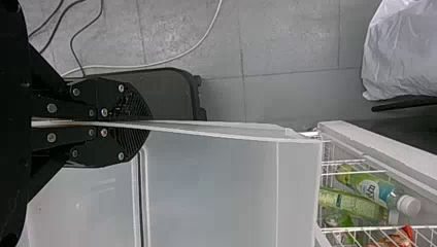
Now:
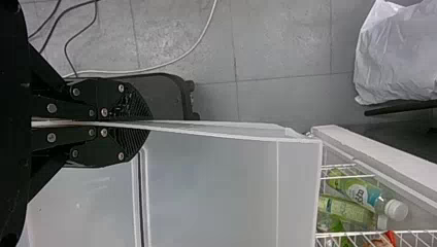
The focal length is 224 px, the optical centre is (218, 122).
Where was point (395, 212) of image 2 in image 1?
[407, 208]
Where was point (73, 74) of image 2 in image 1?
[79, 69]
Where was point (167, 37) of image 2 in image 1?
[173, 32]
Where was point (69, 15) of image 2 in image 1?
[75, 9]
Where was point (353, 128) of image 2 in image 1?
[361, 123]
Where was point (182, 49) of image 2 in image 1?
[189, 44]
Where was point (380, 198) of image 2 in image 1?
[392, 193]
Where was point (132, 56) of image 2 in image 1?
[138, 50]
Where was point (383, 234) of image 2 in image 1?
[401, 229]
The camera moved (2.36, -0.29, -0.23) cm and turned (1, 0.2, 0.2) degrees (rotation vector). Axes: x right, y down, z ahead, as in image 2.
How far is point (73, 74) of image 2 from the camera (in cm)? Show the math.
In image 1: (79, 69)
Lens distortion: small
Without the rotation = (79, 69) rotated by (-1, -0.2, -0.2) degrees = (78, 73)
Disparity in x = 78 − 73 = 5 px, too small to triangulate
Depth by eye ≈ 96.6 cm
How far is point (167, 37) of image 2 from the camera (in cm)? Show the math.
In image 1: (173, 32)
Lens distortion: small
Without the rotation = (173, 32) rotated by (-1, -0.2, -0.2) degrees = (172, 37)
Disparity in x = 172 − 167 = 5 px, too small to triangulate
Depth by eye ≈ 92.8 cm
